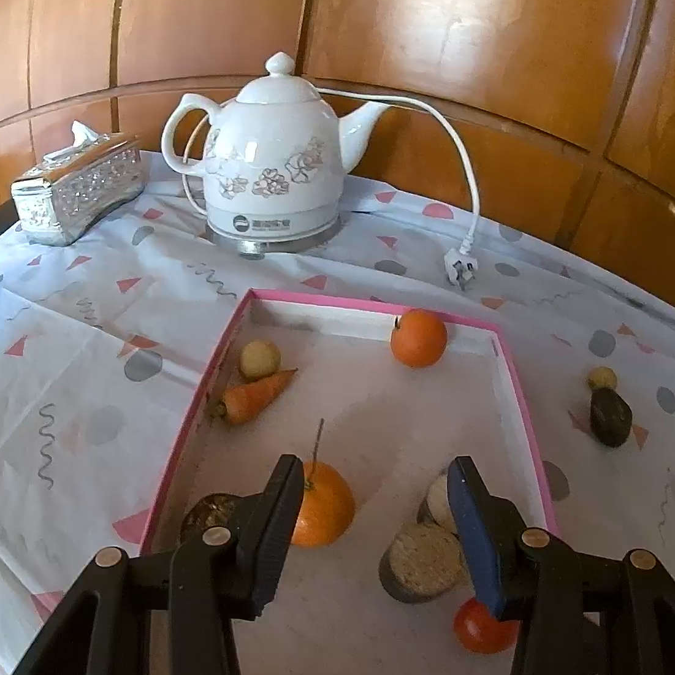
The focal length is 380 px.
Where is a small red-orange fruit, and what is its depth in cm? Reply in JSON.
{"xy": [481, 626], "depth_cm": 12.7}
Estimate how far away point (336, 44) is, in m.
0.337
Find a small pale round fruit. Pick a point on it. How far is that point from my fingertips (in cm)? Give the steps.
Where the fingertips would meet: pixel (372, 461), depth ≈ 13.1 cm
Small pale round fruit: pixel (259, 359), depth ≈ 22.2 cm
Ahead = object depth − fingertip depth = 22.2 − 13.1 = 9.1 cm
Right of the fingertips ≈ -6.9 cm
Down from the fingertips ≈ -3.7 cm
Distance = √(ahead² + right² + down²) = √(9.1² + (-6.9)² + (-3.7)²) = 12.0 cm
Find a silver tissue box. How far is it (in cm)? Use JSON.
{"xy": [76, 191], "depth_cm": 31.2}
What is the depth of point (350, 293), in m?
0.304
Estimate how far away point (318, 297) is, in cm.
26.2
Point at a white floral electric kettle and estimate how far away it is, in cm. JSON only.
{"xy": [270, 163], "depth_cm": 29.0}
